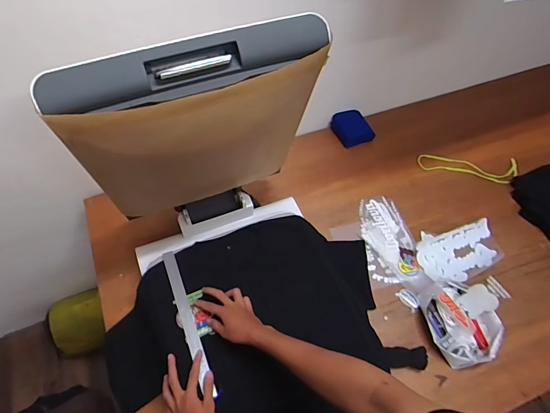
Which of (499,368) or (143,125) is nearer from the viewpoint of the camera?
(143,125)

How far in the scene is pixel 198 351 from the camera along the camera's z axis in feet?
2.320

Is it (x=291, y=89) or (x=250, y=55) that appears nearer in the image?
(x=250, y=55)

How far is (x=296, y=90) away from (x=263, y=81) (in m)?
0.097

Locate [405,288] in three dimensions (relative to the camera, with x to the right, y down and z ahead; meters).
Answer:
(0.340, 0.215, 0.935)

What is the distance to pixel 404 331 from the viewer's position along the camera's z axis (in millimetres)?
869

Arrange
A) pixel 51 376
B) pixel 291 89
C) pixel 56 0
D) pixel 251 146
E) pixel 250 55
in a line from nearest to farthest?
1. pixel 250 55
2. pixel 291 89
3. pixel 251 146
4. pixel 56 0
5. pixel 51 376

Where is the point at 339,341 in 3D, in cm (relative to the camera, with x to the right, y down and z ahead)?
(12.4, 25.9, 67.8)

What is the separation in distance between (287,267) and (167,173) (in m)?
0.321

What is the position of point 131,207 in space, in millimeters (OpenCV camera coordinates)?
(-325, 4, 801)

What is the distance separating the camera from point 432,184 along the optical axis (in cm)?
114.4

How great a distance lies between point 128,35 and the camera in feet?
2.759

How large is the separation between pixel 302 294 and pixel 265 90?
0.410m

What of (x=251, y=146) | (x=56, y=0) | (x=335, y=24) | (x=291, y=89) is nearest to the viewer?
(x=291, y=89)

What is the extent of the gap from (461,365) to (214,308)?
1.908ft

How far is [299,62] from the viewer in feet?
1.763

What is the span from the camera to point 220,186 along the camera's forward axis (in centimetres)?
87.6

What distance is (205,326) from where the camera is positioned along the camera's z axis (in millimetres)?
743

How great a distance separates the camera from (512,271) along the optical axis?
96.0 cm

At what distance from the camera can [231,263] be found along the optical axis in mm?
810

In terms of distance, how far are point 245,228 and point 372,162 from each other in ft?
1.783

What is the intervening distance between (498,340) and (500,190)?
19.01 inches

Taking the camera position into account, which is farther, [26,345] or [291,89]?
[26,345]
